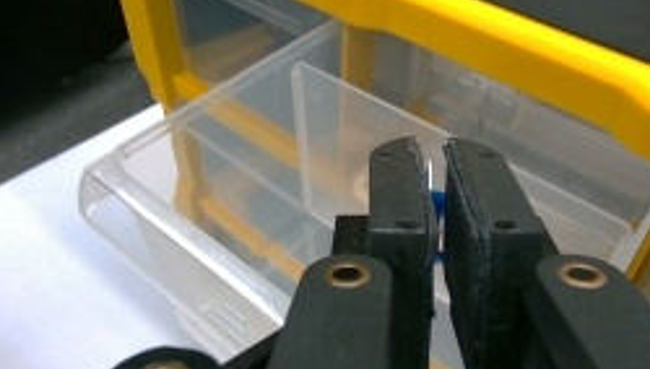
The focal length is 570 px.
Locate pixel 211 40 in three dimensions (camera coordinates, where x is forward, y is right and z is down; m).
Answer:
(0.276, -0.054, -0.070)

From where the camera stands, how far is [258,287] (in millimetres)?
105

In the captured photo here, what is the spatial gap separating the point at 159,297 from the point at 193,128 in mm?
335

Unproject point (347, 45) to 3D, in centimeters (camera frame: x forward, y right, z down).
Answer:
(19.7, 0.8, -4.9)

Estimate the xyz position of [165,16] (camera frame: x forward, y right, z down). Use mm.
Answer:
(288, -79, -84)

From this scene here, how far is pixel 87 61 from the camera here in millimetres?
1618

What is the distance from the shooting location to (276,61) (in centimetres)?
18.0

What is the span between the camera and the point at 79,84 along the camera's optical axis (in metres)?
1.737

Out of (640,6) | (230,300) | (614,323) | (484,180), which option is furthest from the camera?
(640,6)

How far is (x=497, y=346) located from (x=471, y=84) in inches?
4.90

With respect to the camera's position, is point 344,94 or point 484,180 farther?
point 344,94

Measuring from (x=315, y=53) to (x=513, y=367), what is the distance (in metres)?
0.135

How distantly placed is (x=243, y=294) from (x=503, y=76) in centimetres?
10.0

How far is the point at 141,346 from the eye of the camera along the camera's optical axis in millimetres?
439

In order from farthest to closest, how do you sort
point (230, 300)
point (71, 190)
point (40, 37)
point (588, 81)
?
point (40, 37), point (71, 190), point (588, 81), point (230, 300)

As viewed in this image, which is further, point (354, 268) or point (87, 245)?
point (87, 245)

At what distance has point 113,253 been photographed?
0.502 meters

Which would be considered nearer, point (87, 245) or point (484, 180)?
point (484, 180)

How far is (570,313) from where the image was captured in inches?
2.42

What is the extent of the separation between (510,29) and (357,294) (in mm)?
113

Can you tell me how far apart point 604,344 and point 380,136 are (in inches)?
4.84

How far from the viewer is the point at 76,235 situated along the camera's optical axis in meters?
0.517

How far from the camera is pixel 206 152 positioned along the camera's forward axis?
0.575ft
